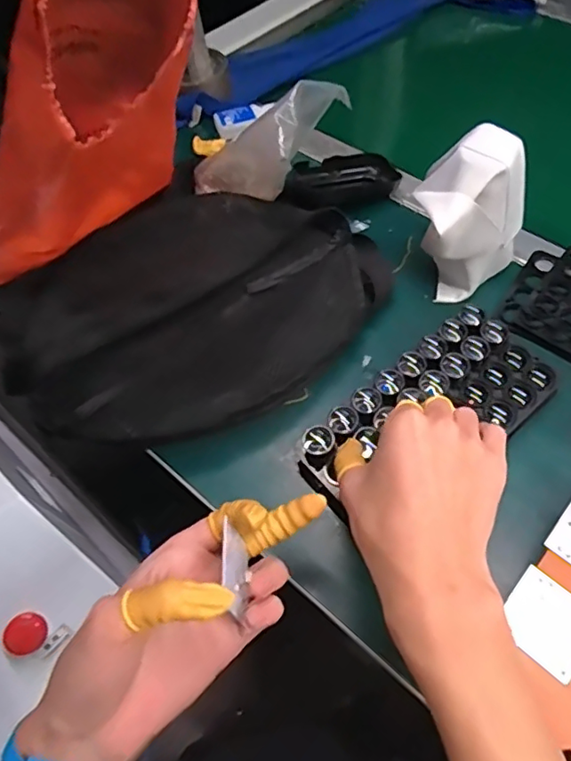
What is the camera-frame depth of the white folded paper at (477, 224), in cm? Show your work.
Opposite edges: (468, 132), (466, 299)
Actual size across the view ≈ 14.2 cm
Size in pixels = sqrt((468 - 466)^2 + (299 - 132)^2) = 167 px
Focal length ≈ 560 px
Depth = focal length * actual size / size in pixels = 560 * 14.2 / 167 = 47.6 cm
